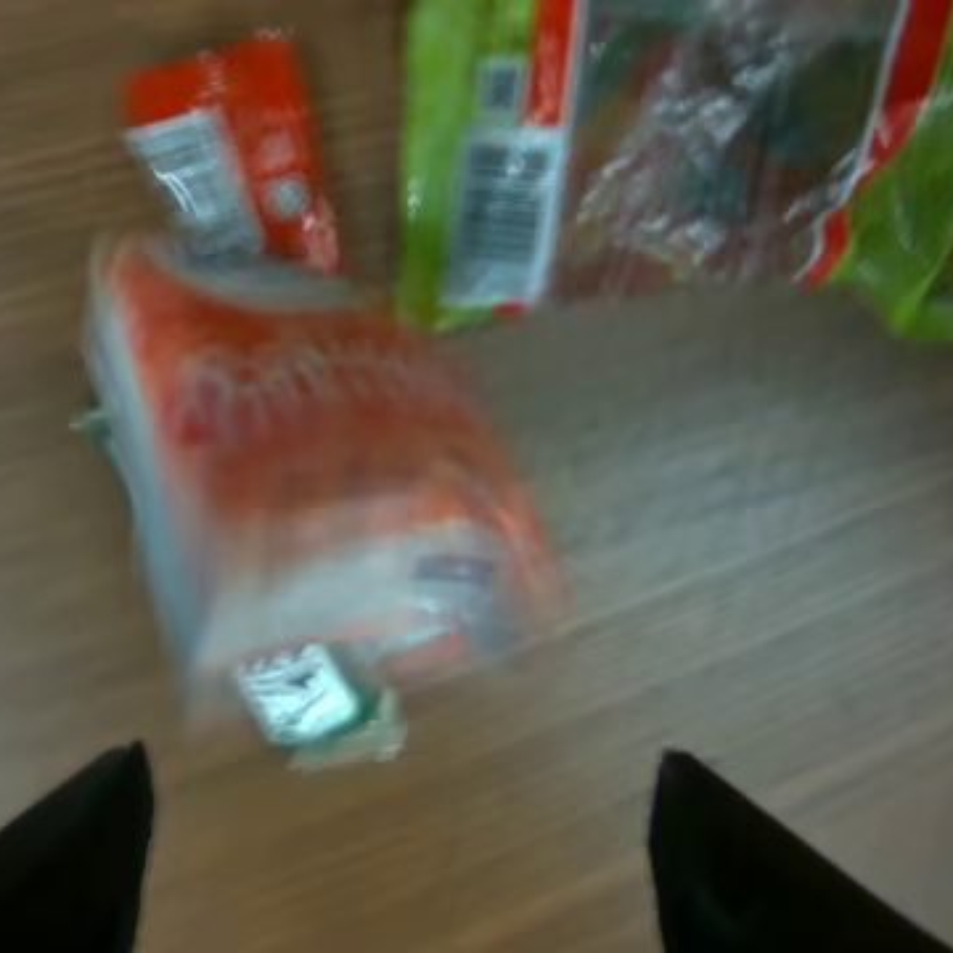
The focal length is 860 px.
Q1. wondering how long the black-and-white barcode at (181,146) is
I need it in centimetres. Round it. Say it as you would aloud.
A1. Three centimetres

